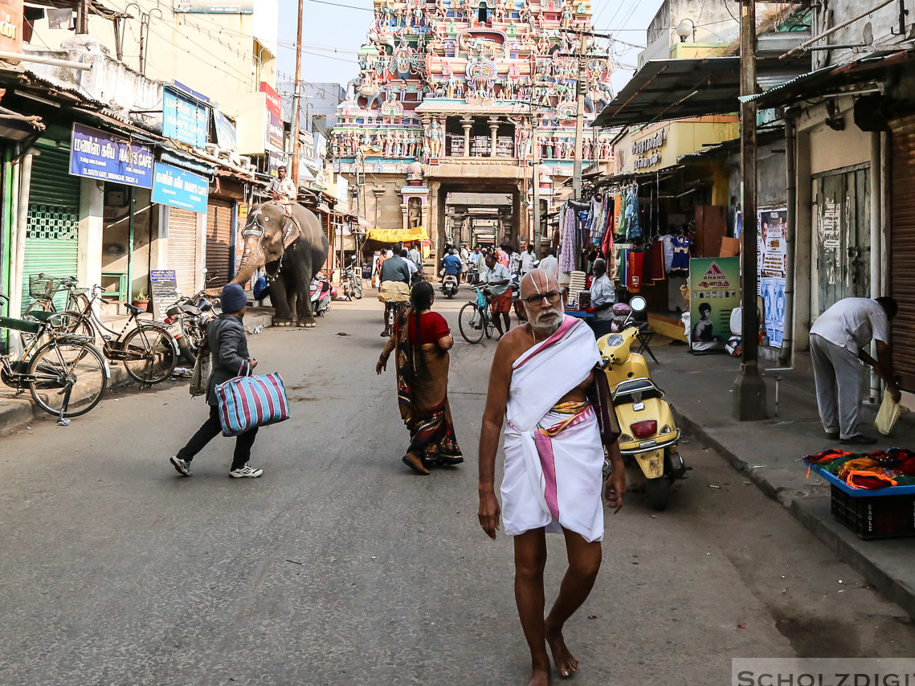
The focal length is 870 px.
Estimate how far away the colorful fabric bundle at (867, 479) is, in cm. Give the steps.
Edge pixels: (845, 481), (895, 485)
Physical span ≈ 27.8 cm
Span in pixels = √((895 - 845)² + (485 - 481)²) = 50 px
Distance from the camera = focal length × physical span / span in pixels = 870 × 27.8 / 50 = 483.7 cm
